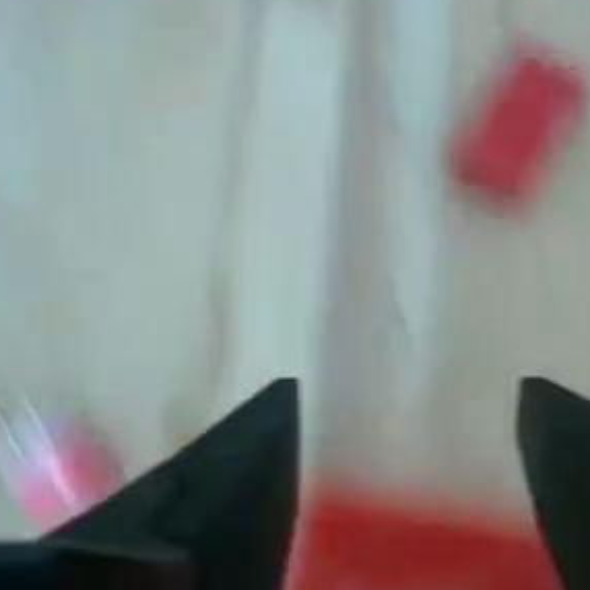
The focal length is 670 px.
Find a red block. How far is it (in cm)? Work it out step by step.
Location: (525, 128)
Edge pixels: (481, 194), (563, 61)
Apparent span = sqrt((563 - 481)**2 + (194 - 61)**2) = 156 px
Physical span ~ 6.6 cm
Depth = focal length * physical span / apparent span = 670 * 6.6 / 156 = 28.3 cm
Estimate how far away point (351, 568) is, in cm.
25.1
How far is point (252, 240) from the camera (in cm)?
28.2
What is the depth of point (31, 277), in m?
0.29
